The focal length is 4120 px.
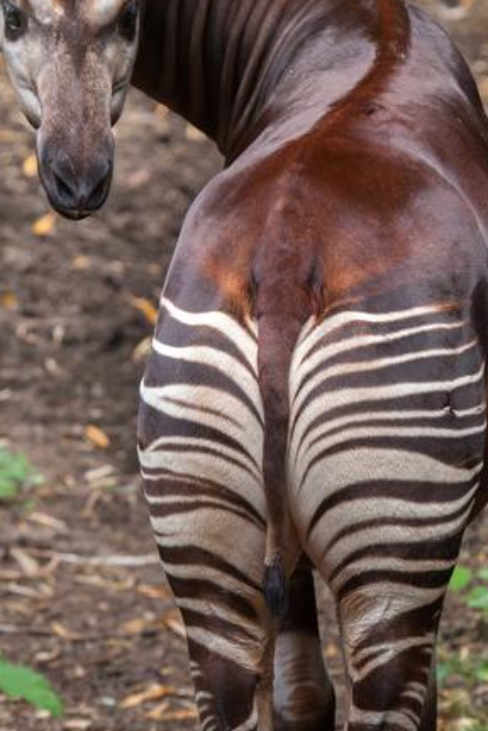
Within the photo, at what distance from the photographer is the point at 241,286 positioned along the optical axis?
6.37 metres

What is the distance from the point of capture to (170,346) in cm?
643

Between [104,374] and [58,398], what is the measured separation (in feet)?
0.74

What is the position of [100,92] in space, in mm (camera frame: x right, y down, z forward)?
(-244, -465, 7030)

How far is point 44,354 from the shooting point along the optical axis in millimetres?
13557

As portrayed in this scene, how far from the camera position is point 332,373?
6174mm

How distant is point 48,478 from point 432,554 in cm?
638

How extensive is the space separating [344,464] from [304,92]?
4.91 ft

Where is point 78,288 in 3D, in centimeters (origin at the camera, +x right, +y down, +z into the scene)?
(-56, -26, 1393)

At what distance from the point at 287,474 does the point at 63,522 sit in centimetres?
607

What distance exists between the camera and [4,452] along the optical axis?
41.7 ft

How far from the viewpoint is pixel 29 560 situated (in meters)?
11.9

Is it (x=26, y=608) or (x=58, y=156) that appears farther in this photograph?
(x=26, y=608)

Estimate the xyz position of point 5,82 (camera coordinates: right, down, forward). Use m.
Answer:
(-0.92, -1.10, 16.00)

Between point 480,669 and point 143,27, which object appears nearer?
point 143,27

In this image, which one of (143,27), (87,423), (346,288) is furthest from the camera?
(87,423)

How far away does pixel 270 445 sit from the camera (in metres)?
6.18

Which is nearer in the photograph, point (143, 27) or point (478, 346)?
point (478, 346)

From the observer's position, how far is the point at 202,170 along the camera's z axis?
14.9m

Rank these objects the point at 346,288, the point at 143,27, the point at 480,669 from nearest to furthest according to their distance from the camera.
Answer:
the point at 346,288 < the point at 143,27 < the point at 480,669

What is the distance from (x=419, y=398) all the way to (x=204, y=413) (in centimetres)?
35

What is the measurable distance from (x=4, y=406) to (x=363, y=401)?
23.3 feet

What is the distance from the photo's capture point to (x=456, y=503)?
629 cm
